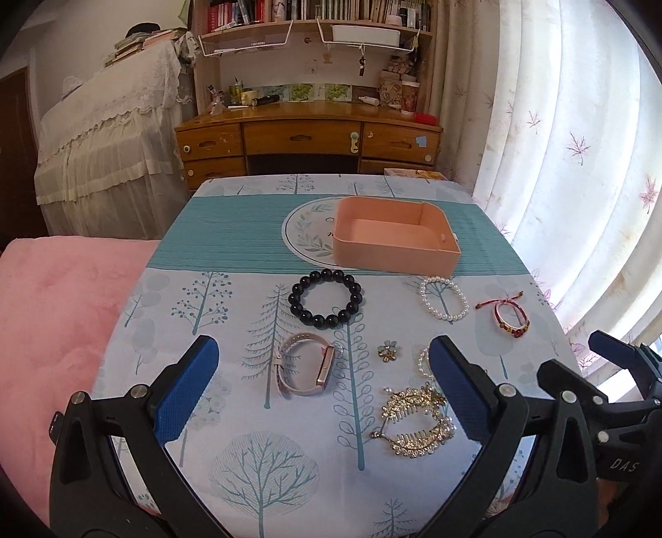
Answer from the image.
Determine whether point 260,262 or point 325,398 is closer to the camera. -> Point 325,398 is closest.
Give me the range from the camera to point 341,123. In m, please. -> The depth is 0.905 m.
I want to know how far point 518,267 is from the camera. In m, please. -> Looks like 0.359 m.
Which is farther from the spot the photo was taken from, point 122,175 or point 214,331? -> Point 122,175 is further away.
